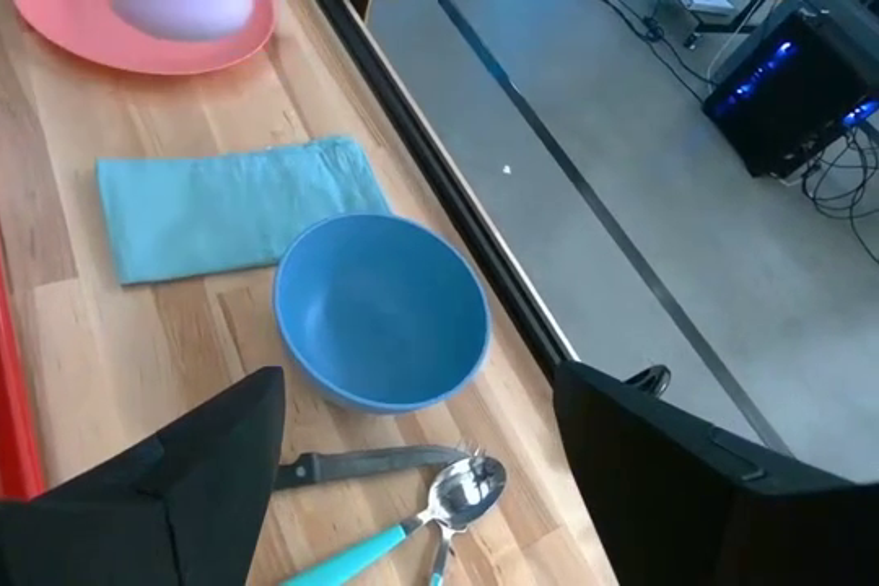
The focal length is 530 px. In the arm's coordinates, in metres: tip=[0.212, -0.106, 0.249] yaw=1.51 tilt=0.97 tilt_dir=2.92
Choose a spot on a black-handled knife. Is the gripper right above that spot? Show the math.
Black-handled knife: at (318, 469)
Where the gripper would land: (291, 556)
Gap right in the image ≈ 0.012 m
Gap up in the image ≈ 0.050 m
Image right, in the arm's axes = (cos(yaw), sin(yaw)) = (cos(1.51), sin(1.51)) = (0.061, 0.998)
Image up, in the arm's axes = (-sin(yaw), cos(yaw)) = (-0.998, 0.061)
Move = gap right × image right + gap up × image up = 0.012 × (0.061, 0.998) + 0.050 × (-0.998, 0.061) = (-0.049, 0.015) m
New position = tip + move = (0.212, -0.106) + (-0.049, 0.015) = (0.163, -0.091) m
Distance to move = √((-0.049)² + 0.015²) = 0.051 m
Lined up (within 0.02 m)? 0.051 ≥ 0.02, so no
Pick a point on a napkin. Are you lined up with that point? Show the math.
Napkin: at (205, 214)
Where the gripper would land: (291, 556)
Gap right in the image ≈ -0.092 m
Gap up in the image ≈ 0.246 m
Image right, in the arm's axes = (cos(yaw), sin(yaw)) = (cos(1.51), sin(1.51)) = (0.061, 0.998)
Image up, in the arm's axes = (-sin(yaw), cos(yaw)) = (-0.998, 0.061)
Move = gap right × image right + gap up × image up = -0.092 × (0.061, 0.998) + 0.246 × (-0.998, 0.061) = (-0.251, -0.077) m
New position = tip + move = (0.212, -0.106) + (-0.251, -0.077) = (-0.039, -0.183) m
Distance to move = √((-0.251)² + (-0.077)²) = 0.263 m
Lined up (within 0.02 m)? 0.263 ≥ 0.02, so no
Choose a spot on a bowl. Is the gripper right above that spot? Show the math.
Bowl: at (380, 300)
Where the gripper would land: (291, 556)
Gap right in the image ≈ 0.051 m
Gap up in the image ≈ 0.179 m
Image right, in the arm's axes = (cos(yaw), sin(yaw)) = (cos(1.51), sin(1.51)) = (0.061, 0.998)
Image up, in the arm's axes = (-sin(yaw), cos(yaw)) = (-0.998, 0.061)
Move = gap right × image right + gap up × image up = 0.051 × (0.061, 0.998) + 0.179 × (-0.998, 0.061) = (-0.176, 0.062) m
New position = tip + move = (0.212, -0.106) + (-0.176, 0.062) = (0.036, -0.044) m
Distance to move = √((-0.176)² + 0.062²) = 0.187 m
Lined up (within 0.02 m)? 0.187 ≥ 0.02, so no
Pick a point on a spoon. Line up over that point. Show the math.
Spoon: at (466, 489)
Where the gripper would land: (291, 556)
Gap right in the image ≈ 0.113 m
Gap up in the image ≈ 0.043 m
Image right, in the arm's axes = (cos(yaw), sin(yaw)) = (cos(1.51), sin(1.51)) = (0.061, 0.998)
Image up, in the arm's axes = (-sin(yaw), cos(yaw)) = (-0.998, 0.061)
Move = gap right × image right + gap up × image up = 0.113 × (0.061, 0.998) + 0.043 × (-0.998, 0.061) = (-0.036, 0.115) m
New position = tip + move = (0.212, -0.106) + (-0.036, 0.115) = (0.176, 0.009) m
Distance to move = √((-0.036)² + 0.115²) = 0.121 m
Lined up before moving (within 0.02 m)? 0.121 ≥ 0.02, so no
